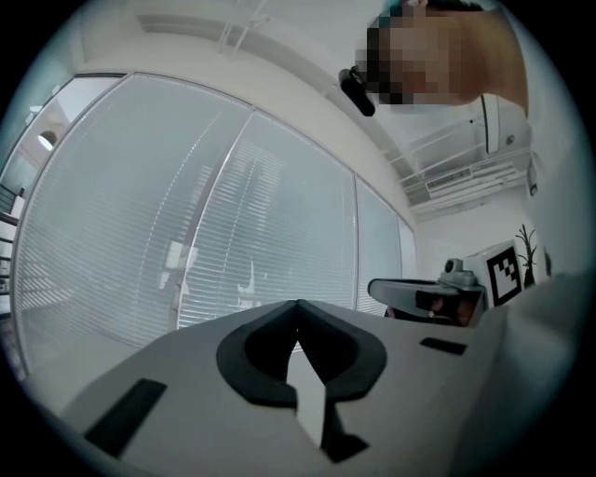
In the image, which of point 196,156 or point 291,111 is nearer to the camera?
point 196,156

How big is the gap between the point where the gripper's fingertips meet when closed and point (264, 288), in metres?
0.584

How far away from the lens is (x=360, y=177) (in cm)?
142.2

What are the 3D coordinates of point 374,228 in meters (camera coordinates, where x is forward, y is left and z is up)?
(1.361, -0.801, 0.089)

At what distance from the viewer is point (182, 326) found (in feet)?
1.335

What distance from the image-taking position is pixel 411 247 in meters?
2.218

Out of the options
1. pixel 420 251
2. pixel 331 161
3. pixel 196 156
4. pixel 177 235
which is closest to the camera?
pixel 177 235

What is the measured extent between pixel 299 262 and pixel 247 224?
34.3 cm

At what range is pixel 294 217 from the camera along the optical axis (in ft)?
2.671

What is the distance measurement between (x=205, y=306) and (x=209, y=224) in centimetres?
34.6

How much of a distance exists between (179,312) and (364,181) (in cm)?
186.1

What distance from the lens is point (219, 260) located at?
550 millimetres

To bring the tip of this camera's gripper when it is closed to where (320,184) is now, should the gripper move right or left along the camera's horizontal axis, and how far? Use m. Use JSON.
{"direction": "right", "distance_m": 0.160}

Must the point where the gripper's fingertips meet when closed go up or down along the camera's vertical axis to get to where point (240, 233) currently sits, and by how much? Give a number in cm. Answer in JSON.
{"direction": "up", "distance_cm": 7.1}

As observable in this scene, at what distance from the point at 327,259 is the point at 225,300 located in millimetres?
630

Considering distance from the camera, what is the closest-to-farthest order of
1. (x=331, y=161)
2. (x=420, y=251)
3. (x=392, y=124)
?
(x=331, y=161), (x=392, y=124), (x=420, y=251)

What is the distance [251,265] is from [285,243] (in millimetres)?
214

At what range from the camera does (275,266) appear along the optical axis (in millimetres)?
689

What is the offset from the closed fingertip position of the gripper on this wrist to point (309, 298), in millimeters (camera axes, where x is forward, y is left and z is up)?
(653, -57, -298)

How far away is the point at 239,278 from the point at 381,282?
1.884 ft

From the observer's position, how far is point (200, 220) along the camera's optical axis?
1.745 ft

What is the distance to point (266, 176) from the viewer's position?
75.7cm

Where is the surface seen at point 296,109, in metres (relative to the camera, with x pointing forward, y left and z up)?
(1.044, 0.015, 1.195)

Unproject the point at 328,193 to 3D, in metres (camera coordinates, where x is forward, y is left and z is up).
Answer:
(1.034, -0.230, 0.336)

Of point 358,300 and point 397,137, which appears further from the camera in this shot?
point 397,137

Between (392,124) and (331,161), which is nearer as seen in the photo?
(331,161)

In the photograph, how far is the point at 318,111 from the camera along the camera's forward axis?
126.5cm
